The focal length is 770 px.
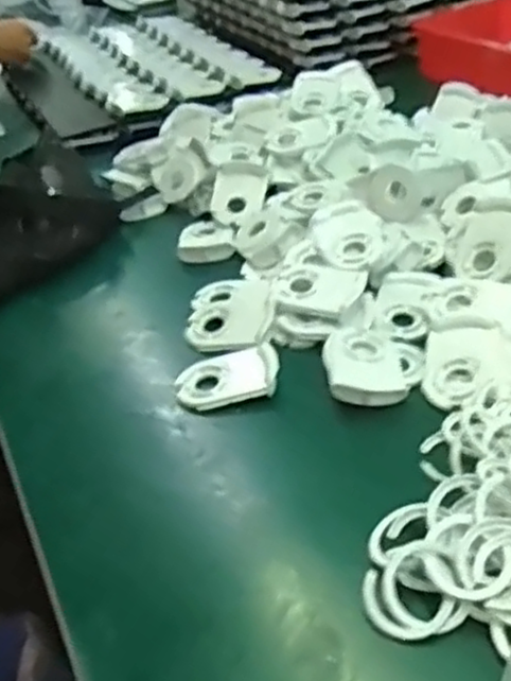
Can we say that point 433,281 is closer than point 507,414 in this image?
No

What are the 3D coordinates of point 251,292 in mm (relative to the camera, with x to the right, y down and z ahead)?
(-3, -46, 734)

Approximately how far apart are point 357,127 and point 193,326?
1.213ft

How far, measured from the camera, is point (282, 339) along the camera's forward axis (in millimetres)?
686

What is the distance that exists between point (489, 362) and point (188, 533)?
26.7cm

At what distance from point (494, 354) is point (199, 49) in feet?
3.143

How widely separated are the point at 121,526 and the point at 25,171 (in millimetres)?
545

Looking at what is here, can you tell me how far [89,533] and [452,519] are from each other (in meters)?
0.244

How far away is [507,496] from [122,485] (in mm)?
268

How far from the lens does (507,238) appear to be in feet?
2.216

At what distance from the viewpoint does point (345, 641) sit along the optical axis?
442 mm

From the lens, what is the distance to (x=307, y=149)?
2.926 feet

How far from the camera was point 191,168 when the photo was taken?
0.914 meters

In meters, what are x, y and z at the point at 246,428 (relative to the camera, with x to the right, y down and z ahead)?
(-0.007, 0.070, 0.621)

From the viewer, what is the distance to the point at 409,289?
71.4 centimetres

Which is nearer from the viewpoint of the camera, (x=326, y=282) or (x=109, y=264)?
(x=326, y=282)

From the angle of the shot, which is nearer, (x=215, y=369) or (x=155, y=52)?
(x=215, y=369)

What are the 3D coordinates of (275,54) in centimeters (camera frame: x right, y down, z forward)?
(3.3, -48.6, 131.9)

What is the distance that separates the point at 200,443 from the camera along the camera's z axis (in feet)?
1.968

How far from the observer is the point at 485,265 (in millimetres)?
682

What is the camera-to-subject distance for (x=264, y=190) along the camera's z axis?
87.7 centimetres

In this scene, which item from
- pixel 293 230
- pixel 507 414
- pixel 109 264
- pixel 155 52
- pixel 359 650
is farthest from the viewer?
pixel 155 52

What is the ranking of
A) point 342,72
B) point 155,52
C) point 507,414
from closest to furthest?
1. point 507,414
2. point 342,72
3. point 155,52
